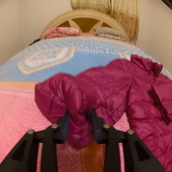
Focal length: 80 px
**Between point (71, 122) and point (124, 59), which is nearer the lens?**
Point (71, 122)

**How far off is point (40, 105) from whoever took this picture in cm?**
About 12.6 cm

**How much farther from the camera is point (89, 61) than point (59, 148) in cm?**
About 23.0 cm

